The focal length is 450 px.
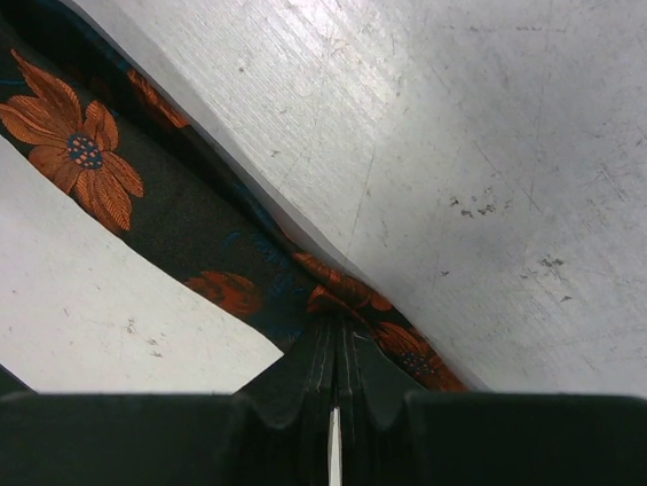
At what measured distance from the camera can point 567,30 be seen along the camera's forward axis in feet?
0.293

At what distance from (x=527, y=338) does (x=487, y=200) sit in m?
0.048

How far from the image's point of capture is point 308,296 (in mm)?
142

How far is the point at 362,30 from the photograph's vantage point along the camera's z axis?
10.3 cm

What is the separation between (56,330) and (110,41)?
15.3cm

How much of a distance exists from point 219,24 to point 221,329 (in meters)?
0.110

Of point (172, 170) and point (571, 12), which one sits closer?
point (571, 12)

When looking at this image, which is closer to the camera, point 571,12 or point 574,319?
point 571,12

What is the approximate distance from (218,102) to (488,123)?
2.81 inches

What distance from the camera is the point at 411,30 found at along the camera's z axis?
9.9 centimetres

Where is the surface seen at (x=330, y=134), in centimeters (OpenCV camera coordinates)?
(0.2, -2.8, 11.9)

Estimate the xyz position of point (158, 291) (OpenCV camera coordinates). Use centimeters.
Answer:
(-6.4, 1.9, 17.7)

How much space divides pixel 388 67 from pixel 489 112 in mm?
26

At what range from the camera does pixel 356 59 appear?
10.6 centimetres

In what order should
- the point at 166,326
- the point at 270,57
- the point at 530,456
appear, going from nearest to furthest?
the point at 530,456 → the point at 270,57 → the point at 166,326

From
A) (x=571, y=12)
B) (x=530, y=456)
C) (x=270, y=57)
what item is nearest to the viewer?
(x=530, y=456)

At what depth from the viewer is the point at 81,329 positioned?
211 millimetres

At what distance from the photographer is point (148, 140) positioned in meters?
0.131

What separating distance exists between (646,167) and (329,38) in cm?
7.8

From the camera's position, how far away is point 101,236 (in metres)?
0.171

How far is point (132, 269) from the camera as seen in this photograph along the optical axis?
17.6 centimetres

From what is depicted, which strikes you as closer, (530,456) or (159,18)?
(530,456)

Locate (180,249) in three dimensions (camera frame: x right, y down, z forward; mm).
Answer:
(-44, 2, 139)
